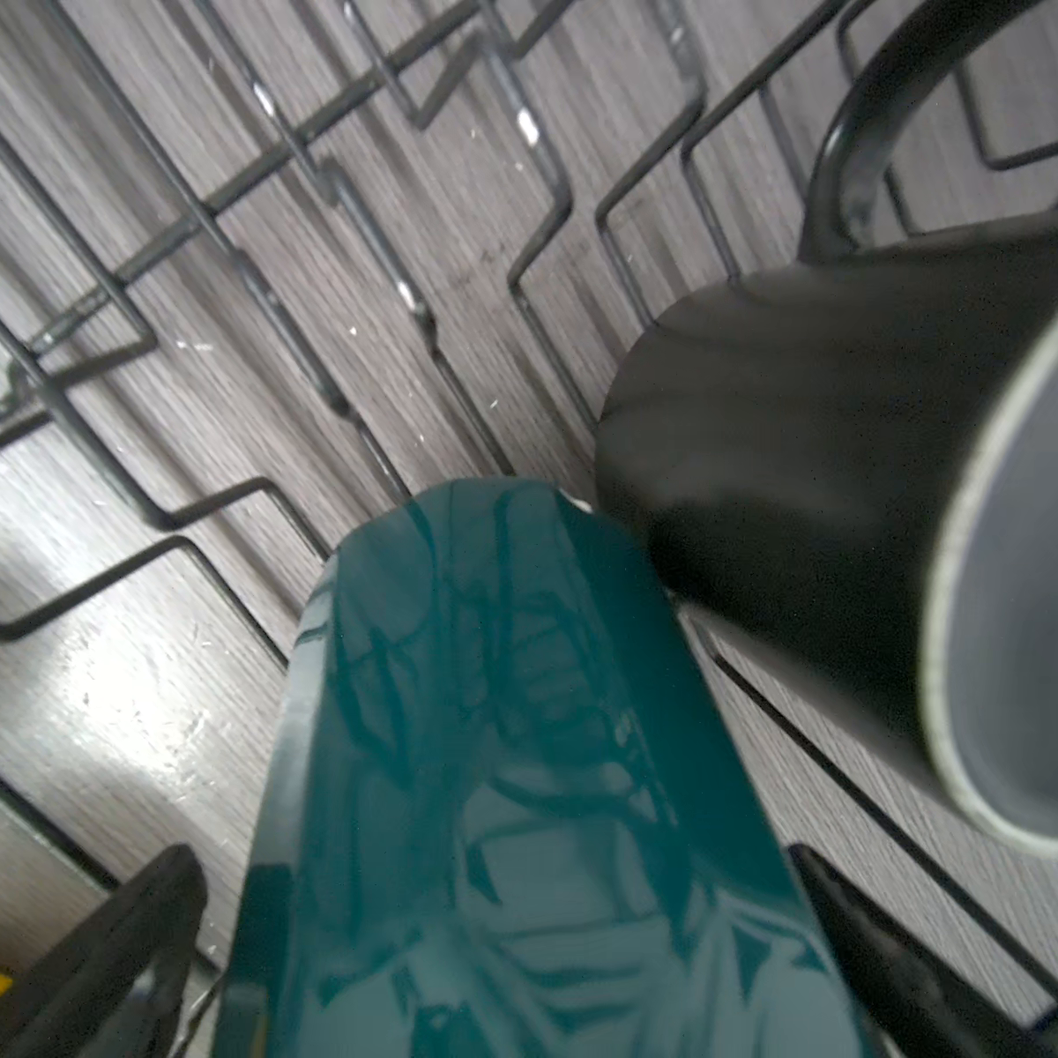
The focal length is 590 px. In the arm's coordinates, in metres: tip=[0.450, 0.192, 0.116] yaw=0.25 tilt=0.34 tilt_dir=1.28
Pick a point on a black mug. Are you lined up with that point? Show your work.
Black mug: at (988, 460)
Spot straight below the gripper: (445, 649)
Offset right in the picture ≈ 0.049 m
Offset up in the picture ≈ 0.063 m
Picture right, in the arm's axes = (cos(yaw), sin(yaw)) = (cos(0.25), sin(0.25)) = (0.969, 0.247)
Picture up, in the arm's axes = (-sin(yaw), cos(yaw)) = (-0.247, 0.969)
Move = offset right * picture right + offset up * picture up = 0.049 * (0.969, 0.247) + 0.063 * (-0.247, 0.969) = (0.032, 0.073) m
New position = tip + move = (0.450, 0.192) + (0.032, 0.073) = (0.482, 0.265) m
Distance to move = sqrt(0.032^2 + 0.073^2) = 0.080 m
Lined up (within 0.02 m)? 0.080 >= 0.02, so no
